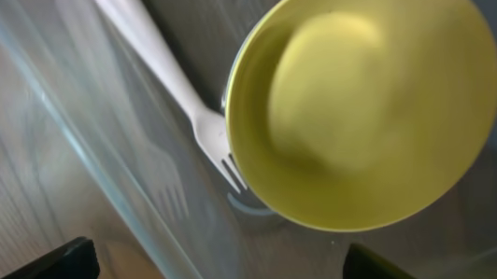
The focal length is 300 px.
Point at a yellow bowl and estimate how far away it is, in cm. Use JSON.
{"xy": [427, 20], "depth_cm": 13.2}
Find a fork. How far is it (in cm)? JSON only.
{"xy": [111, 3], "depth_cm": 18.1}
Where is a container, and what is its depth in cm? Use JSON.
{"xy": [250, 266], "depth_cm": 23.5}
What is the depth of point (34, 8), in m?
0.184
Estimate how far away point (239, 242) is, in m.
0.229
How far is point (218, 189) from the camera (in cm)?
21.6
